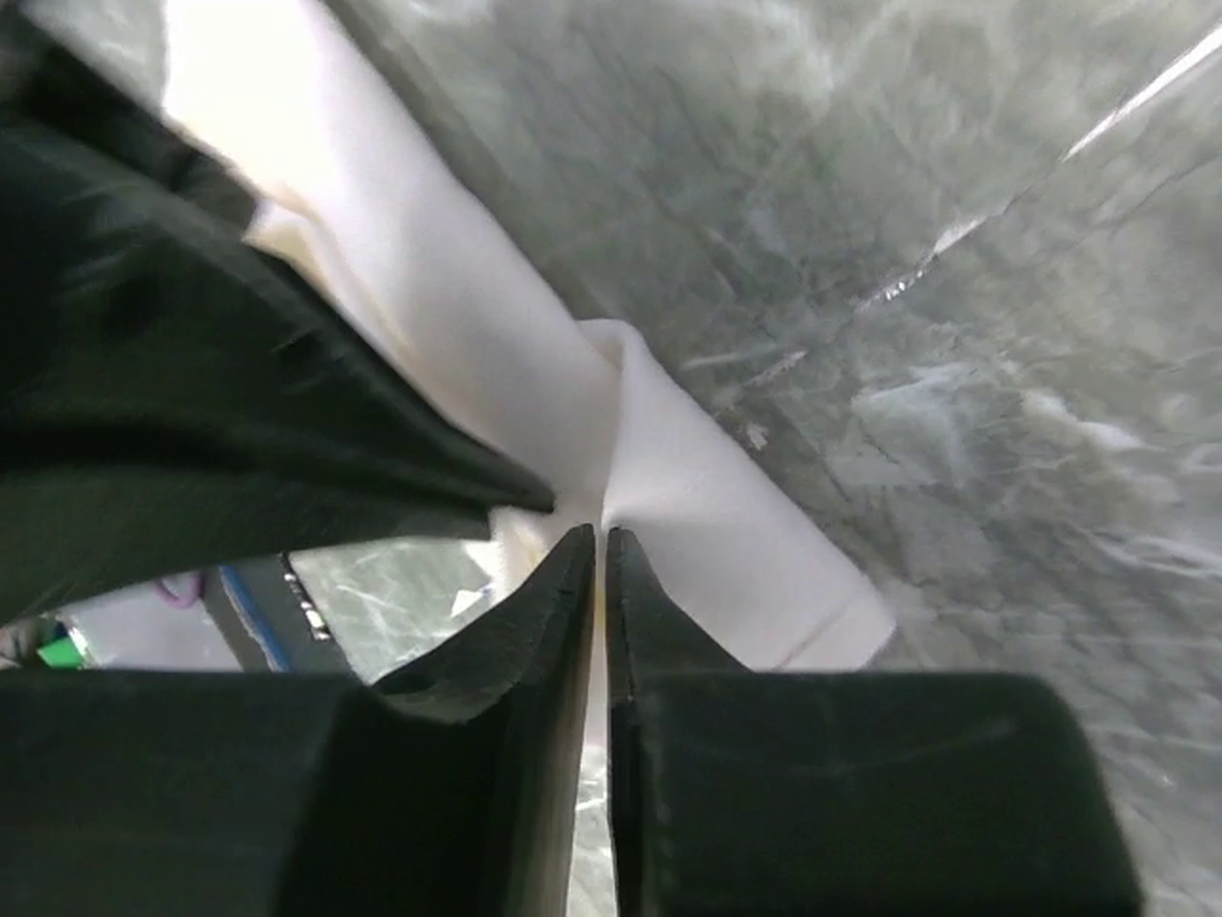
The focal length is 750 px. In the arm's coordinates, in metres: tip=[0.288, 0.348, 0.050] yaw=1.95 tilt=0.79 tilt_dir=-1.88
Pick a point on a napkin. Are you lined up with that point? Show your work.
Napkin: pixel (716, 507)
Going straight down, the gripper lands at: (645, 518)
Gap right in the picture: about 0.012 m
Gap up in the picture: about 0.003 m
Picture right, in the arm's axes = (cos(yaw), sin(yaw)) = (cos(1.95), sin(1.95)) = (-0.370, 0.929)
Picture up, in the arm's axes = (-sin(yaw), cos(yaw)) = (-0.929, -0.370)
Move = gap right * picture right + gap up * picture up = 0.012 * (-0.370, 0.929) + 0.003 * (-0.929, -0.370) = (-0.007, 0.010) m
New position = tip + move = (0.288, 0.348) + (-0.007, 0.010) = (0.281, 0.358) m
Distance to move = sqrt((-0.007)^2 + 0.010^2) = 0.012 m
Lined up (within 0.02 m)? 0.012 < 0.02, so yes
